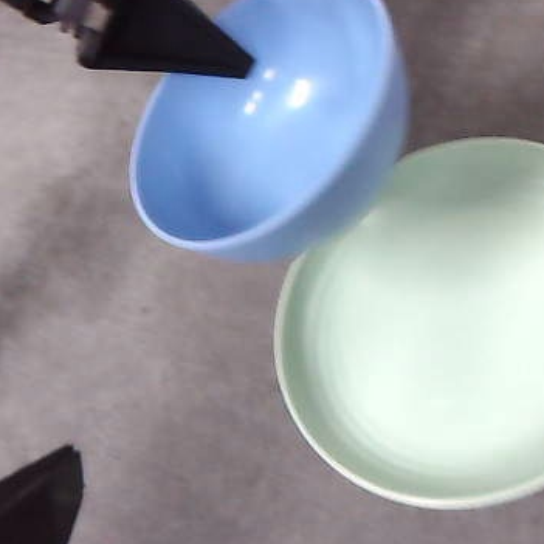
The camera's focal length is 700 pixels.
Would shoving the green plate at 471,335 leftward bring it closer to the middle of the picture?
yes

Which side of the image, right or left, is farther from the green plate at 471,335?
left

